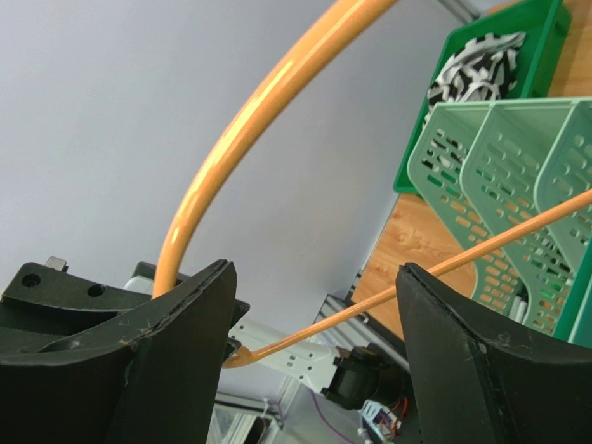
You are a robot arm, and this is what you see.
Taking depth into account, the spot at [223, 152] and the spot at [500, 107] are 333 millimetres apart.
Taking depth into account, the spot at [560, 59] and the spot at [184, 156] are 678 millimetres apart.
Taking depth into account, the spot at [242, 25] and the spot at [187, 264] are 470 millimetres apart.
The range from the camera to the spot at [560, 59] is 655 millimetres.
The z-distance from the camera to the spot at [187, 264] is 826 millimetres.
The picture puts the spot at [223, 152] at a depth of 115 millimetres.
